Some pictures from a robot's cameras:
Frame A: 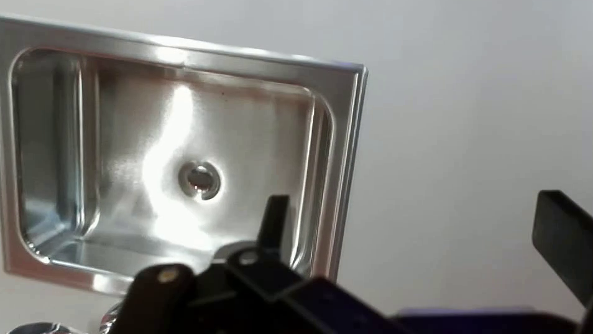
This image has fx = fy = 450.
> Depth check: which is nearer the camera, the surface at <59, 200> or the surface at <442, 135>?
the surface at <442, 135>
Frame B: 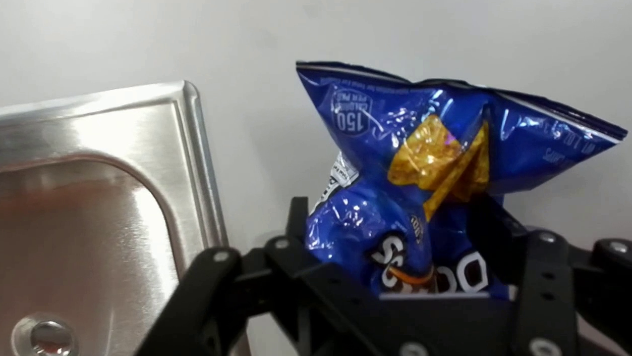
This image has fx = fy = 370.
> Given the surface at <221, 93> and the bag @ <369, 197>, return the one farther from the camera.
the surface at <221, 93>
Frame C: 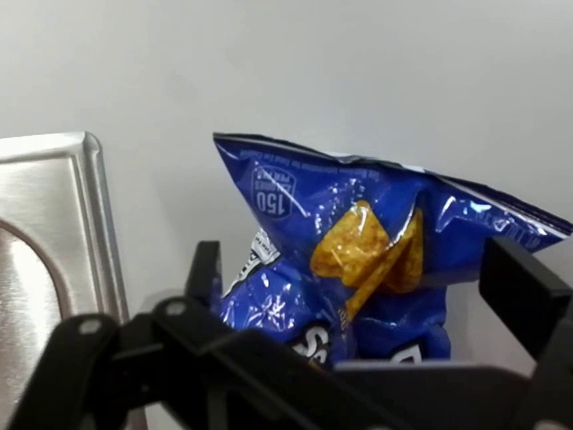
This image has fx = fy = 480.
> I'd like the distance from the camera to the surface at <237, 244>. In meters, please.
0.24 metres
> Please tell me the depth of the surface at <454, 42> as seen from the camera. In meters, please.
0.22 metres
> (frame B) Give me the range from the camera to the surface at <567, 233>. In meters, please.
0.21 metres
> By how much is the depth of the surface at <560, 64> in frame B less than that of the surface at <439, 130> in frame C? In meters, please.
0.04 metres
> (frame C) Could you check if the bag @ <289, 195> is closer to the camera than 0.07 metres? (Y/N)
N
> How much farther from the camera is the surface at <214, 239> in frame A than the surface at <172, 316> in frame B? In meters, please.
0.64 metres
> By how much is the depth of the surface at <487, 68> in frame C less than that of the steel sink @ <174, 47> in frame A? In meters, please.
0.32 metres
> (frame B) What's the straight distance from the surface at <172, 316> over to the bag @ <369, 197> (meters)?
0.10 metres
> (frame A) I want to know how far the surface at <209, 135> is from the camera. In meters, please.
0.68 metres
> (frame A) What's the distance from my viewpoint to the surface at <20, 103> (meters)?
0.62 metres
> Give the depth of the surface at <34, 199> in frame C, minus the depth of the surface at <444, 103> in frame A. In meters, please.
-0.27 metres
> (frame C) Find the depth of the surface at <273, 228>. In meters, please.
0.19 metres
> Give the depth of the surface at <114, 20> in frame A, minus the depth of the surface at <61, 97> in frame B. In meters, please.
0.35 metres
